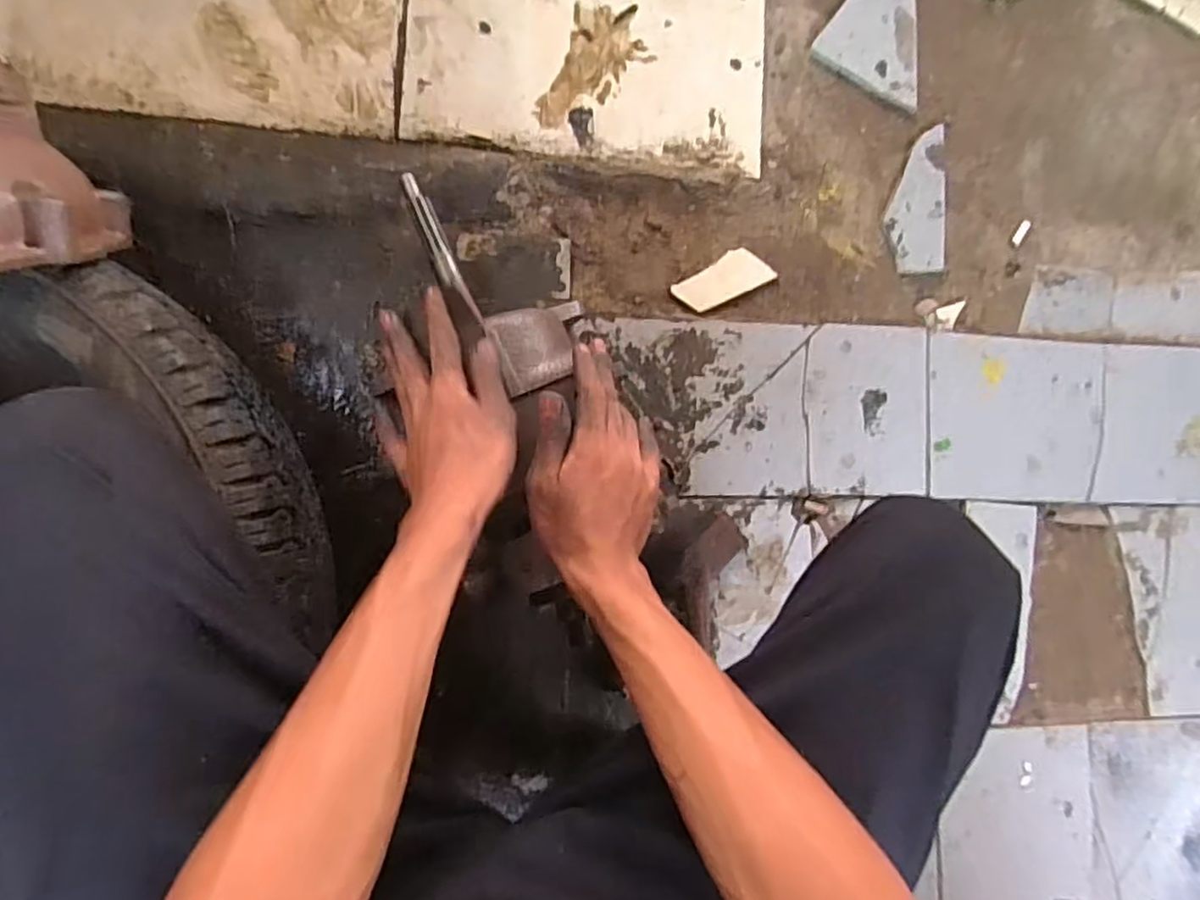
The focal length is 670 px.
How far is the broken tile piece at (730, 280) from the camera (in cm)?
73.0
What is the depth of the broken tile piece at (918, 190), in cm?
77.5
